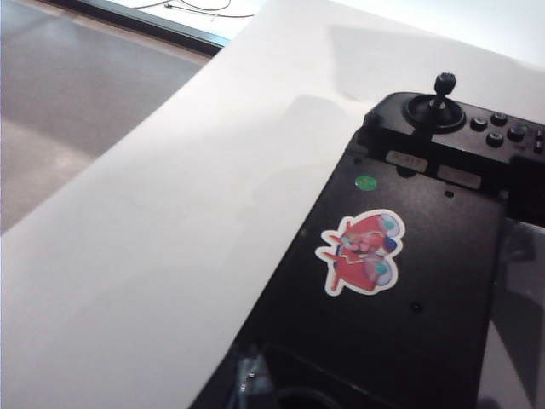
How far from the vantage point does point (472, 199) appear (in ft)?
0.59

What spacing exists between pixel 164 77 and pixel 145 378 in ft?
5.01

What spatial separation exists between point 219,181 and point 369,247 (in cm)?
9.9

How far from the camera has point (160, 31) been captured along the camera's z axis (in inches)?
66.43

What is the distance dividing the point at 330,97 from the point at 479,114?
4.41 inches

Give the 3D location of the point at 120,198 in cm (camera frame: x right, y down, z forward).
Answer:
(-8.4, -0.3, 20.4)

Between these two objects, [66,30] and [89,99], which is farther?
[66,30]

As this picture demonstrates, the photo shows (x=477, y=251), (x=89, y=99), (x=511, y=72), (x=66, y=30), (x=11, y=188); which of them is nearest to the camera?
(x=477, y=251)

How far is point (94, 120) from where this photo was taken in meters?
1.30

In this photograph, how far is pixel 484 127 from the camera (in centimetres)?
19.8

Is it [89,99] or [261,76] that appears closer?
[261,76]

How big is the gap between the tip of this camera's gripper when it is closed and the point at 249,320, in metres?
0.04

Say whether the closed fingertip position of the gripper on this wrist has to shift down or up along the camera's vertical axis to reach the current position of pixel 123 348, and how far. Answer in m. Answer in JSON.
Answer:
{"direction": "down", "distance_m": 0.019}

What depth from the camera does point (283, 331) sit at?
0.13m

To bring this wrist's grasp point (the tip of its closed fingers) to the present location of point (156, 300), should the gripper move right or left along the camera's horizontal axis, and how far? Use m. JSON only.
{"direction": "left", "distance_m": 0.045}

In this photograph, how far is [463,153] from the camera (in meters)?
0.19

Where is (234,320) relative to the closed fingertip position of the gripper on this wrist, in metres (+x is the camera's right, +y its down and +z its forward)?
(-0.010, 0.012, 0.072)

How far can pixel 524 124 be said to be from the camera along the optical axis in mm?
202

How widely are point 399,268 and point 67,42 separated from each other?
73.21 inches

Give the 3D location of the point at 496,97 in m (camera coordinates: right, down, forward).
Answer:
(0.176, -0.088, 0.315)

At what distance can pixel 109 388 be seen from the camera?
144mm

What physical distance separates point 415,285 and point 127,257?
0.13 meters

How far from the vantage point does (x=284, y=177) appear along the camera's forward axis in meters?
0.23

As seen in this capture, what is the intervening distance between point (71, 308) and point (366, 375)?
4.80 inches

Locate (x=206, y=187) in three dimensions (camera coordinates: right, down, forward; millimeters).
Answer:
(-41, -10, 216)

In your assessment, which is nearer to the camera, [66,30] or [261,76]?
[261,76]

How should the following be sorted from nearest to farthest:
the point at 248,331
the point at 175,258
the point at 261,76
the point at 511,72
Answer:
the point at 248,331 < the point at 175,258 < the point at 261,76 < the point at 511,72
